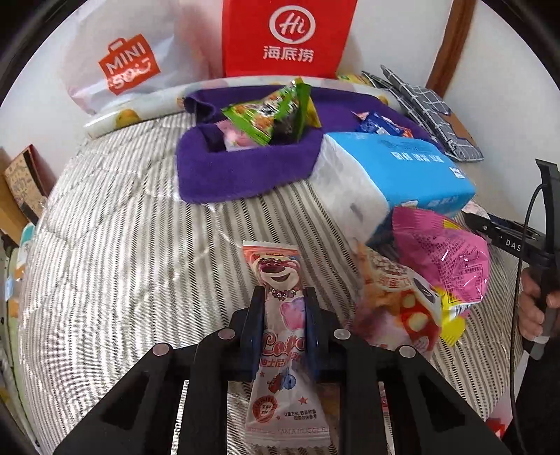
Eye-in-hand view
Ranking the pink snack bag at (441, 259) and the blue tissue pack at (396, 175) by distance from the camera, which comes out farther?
The blue tissue pack.
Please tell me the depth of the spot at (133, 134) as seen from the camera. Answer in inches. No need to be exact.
9 inches.
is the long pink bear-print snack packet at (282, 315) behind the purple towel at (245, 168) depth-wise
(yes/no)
No.
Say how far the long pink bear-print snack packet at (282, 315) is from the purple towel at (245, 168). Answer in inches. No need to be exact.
4 inches.
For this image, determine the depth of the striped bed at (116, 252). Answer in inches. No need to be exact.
5 inches.
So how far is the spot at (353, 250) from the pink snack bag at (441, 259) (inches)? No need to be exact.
3 inches.
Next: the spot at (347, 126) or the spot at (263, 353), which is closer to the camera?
The spot at (263, 353).
